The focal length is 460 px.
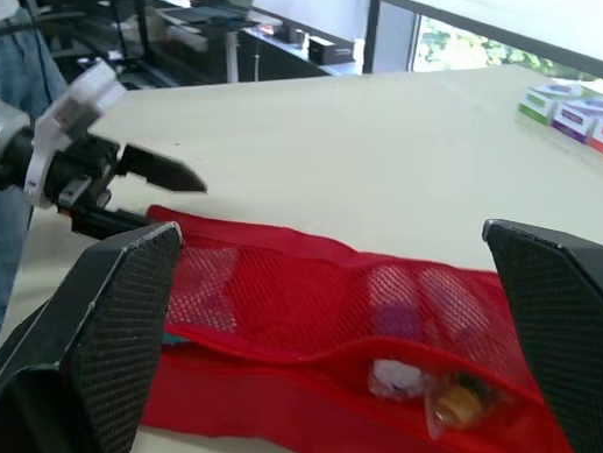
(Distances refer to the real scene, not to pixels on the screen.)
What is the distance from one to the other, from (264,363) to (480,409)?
0.120m

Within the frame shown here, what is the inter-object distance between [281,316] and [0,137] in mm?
236

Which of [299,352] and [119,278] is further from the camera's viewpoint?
[299,352]

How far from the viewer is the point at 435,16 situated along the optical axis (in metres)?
1.156

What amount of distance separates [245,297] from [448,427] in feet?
0.488

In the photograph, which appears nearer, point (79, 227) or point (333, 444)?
point (333, 444)

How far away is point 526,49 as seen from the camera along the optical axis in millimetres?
927

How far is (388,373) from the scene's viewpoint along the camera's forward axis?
259mm

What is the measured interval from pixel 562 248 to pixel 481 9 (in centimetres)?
112.4

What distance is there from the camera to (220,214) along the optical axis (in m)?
0.409

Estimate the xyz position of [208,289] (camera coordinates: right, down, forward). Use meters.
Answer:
(-0.065, 0.044, 0.320)

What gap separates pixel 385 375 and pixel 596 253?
198 millimetres

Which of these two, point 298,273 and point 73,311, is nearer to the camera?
point 73,311

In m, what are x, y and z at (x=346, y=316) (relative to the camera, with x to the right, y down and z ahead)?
(0.029, 0.058, 0.300)

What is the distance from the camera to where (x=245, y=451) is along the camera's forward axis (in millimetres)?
237

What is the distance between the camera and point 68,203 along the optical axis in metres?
0.307

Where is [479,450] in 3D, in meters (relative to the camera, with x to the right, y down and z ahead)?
(0.089, 0.112, 0.232)

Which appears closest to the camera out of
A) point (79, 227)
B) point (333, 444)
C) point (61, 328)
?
point (61, 328)

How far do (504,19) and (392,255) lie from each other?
85.9cm

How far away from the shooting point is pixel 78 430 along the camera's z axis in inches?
2.43

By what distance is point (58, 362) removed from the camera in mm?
57

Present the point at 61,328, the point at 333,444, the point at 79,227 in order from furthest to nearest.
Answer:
the point at 79,227
the point at 333,444
the point at 61,328

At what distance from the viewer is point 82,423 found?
0.202 feet
